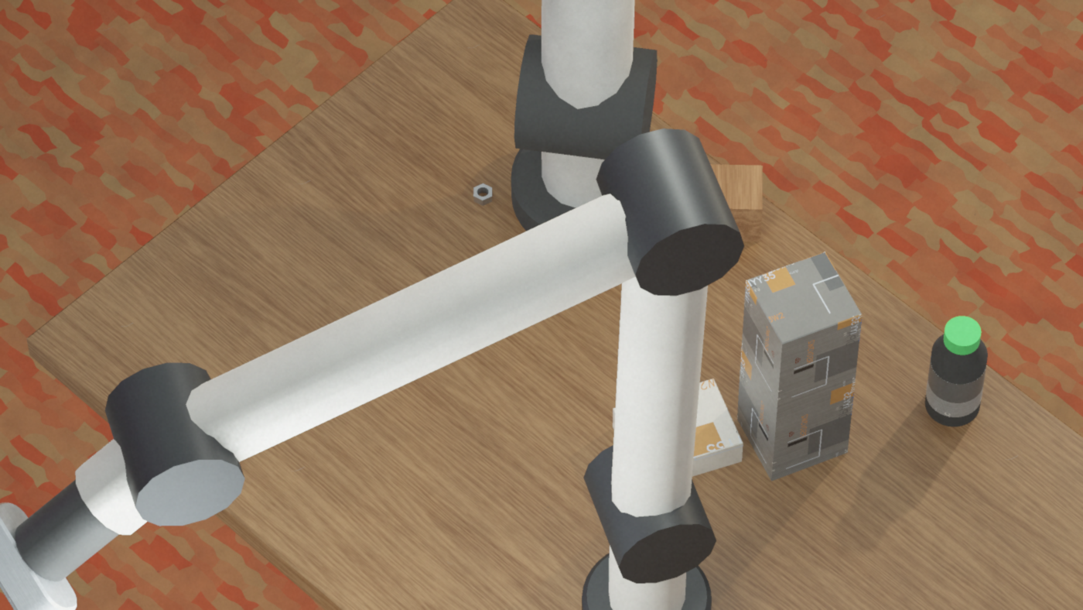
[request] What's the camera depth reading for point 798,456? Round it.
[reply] about 3.3 m
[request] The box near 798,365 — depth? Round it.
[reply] about 3.2 m
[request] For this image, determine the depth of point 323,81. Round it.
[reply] about 4.5 m
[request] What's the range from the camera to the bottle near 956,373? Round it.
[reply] about 3.3 m
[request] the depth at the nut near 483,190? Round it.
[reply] about 3.5 m
